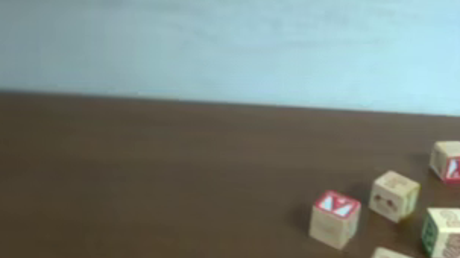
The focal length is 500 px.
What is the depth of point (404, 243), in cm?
40.9
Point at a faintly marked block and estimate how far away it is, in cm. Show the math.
Position in the image: (334, 214)
Endpoints: (325, 242), (342, 197)
Apparent span = sqrt((342 - 325)^2 + (242 - 197)^2) = 48 px
True span ≈ 3.9 cm
Depth = focal length * true span / apparent span = 500 * 3.9 / 48 = 40.6 cm
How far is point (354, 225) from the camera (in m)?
0.406
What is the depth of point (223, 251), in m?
0.383
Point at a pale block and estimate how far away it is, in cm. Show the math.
Position in the image: (395, 190)
Endpoints: (372, 185), (413, 206)
Apparent span = sqrt((413 - 372)^2 + (206 - 185)^2) = 46 px
True span ≈ 4.0 cm
Depth = focal length * true span / apparent span = 500 * 4.0 / 46 = 43.5 cm
